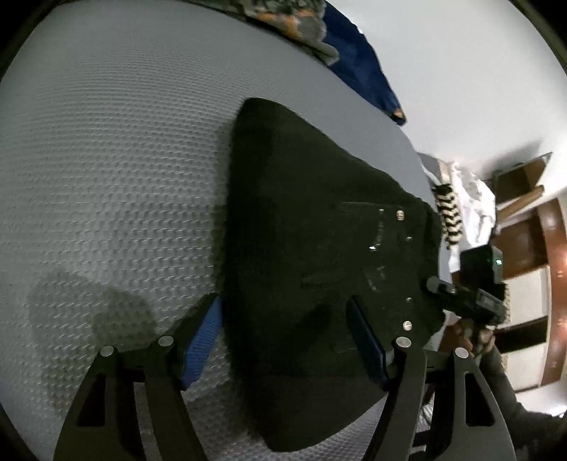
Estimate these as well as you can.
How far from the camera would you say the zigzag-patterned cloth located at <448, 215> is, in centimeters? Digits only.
71.3
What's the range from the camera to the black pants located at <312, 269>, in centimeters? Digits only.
12.5
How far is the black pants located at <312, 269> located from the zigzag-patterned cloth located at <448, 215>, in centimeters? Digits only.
89.5
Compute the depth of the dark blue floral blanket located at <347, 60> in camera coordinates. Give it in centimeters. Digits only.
31.8
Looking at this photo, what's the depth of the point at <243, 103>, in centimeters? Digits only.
15.8
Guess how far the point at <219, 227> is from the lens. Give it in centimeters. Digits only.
12.3
